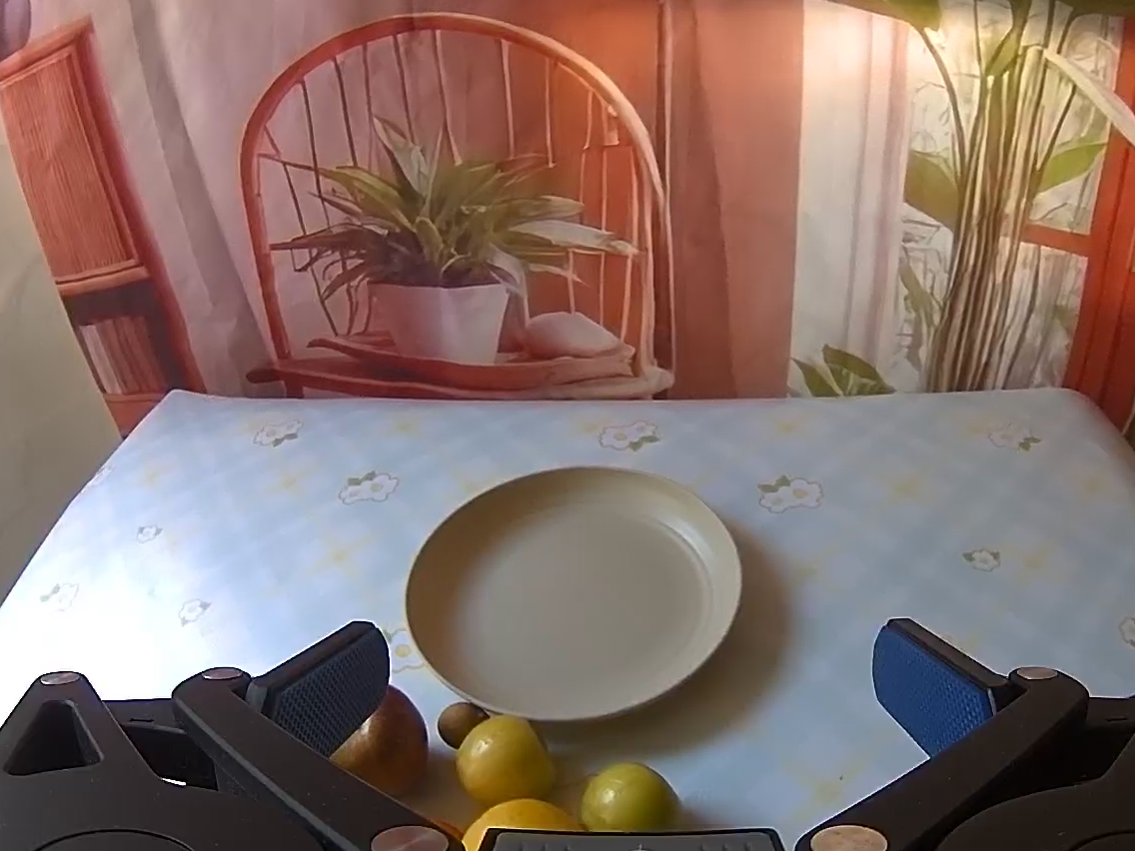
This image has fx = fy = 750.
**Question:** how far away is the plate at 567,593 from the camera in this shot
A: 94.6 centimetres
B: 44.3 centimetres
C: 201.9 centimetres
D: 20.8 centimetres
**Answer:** B

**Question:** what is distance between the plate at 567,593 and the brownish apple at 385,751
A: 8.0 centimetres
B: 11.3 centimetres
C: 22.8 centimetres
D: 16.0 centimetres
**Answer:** D

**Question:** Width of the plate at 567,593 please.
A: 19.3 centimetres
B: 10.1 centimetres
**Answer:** A

